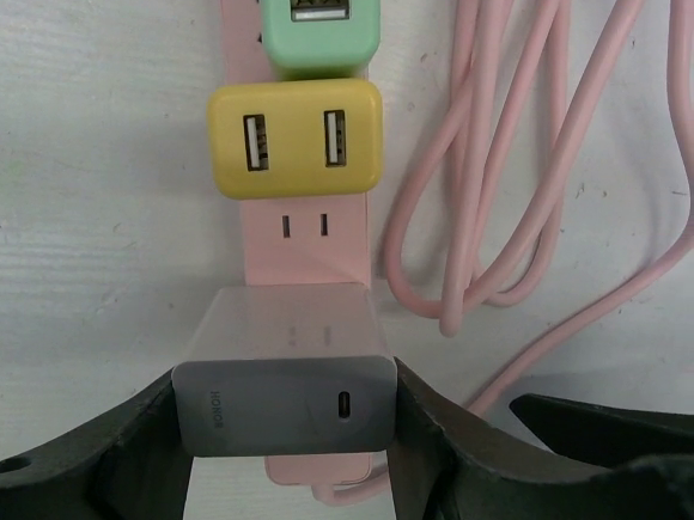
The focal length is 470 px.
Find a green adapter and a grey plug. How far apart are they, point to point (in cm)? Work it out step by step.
Green adapter: at (321, 32), depth ≈ 11.7 cm
Grey plug: at (282, 404), depth ≈ 11.3 cm
Difference in the image plane ≈ 9.3 cm
Depth difference = 11.7 - 11.3 = 0.4 cm
Straight-line distance = √(difference in the image plane² + depth difference²) = √(9.3² + 0.4²) = 9.3 cm
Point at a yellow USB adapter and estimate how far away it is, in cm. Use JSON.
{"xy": [296, 141], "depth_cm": 12.2}
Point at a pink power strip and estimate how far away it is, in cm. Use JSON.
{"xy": [305, 243], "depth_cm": 15.8}
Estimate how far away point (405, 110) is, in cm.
18.5
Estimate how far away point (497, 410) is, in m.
0.245
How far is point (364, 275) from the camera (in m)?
0.163
